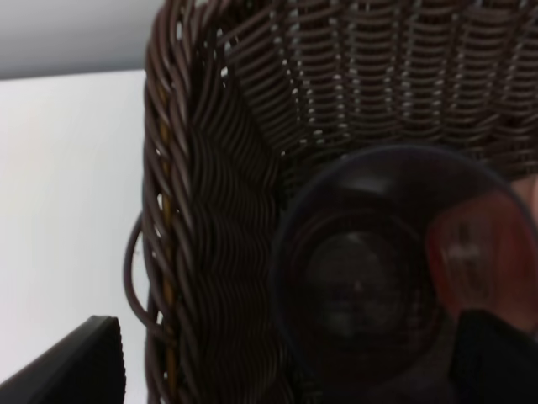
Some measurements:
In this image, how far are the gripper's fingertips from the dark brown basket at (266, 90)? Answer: Roughly 4.1 inches
